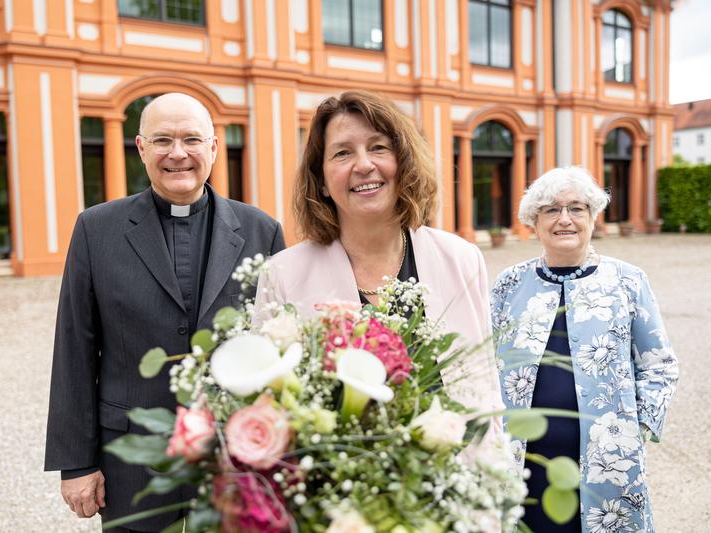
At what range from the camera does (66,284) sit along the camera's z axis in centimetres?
225

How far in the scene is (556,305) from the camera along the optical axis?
8.94ft

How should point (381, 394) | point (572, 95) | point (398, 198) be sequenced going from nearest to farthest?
point (381, 394) → point (398, 198) → point (572, 95)

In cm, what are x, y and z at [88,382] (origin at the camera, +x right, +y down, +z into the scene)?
(-93, 41, 222)

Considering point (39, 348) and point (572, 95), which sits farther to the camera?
point (572, 95)

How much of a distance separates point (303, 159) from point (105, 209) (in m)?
0.87

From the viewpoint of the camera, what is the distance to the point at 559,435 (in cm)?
260

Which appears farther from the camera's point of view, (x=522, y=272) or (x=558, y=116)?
(x=558, y=116)

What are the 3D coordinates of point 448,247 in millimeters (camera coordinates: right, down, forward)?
(297, -61, 2034)

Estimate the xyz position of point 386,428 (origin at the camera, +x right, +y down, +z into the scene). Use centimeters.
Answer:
(5, 28, 109)

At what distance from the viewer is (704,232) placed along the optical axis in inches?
988

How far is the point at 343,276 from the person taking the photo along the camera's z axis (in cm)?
197

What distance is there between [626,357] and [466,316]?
3.82 ft

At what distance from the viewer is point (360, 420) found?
45.2 inches

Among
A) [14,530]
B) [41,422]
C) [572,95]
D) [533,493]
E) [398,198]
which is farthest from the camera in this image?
[572,95]

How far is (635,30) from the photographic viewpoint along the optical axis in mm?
24689

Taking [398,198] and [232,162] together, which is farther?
[232,162]

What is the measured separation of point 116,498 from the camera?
224 cm

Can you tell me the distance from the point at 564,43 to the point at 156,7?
14081mm

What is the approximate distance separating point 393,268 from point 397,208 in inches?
7.9

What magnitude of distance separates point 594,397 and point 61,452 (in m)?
2.01

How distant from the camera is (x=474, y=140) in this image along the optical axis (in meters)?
21.3

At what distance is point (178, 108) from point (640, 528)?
242 cm
